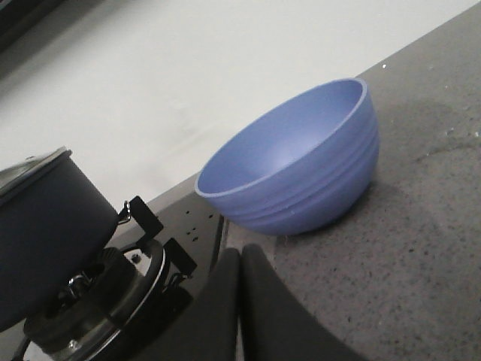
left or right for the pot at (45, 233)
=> left
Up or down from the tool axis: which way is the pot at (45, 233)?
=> down
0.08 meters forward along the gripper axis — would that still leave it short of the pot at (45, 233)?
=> yes
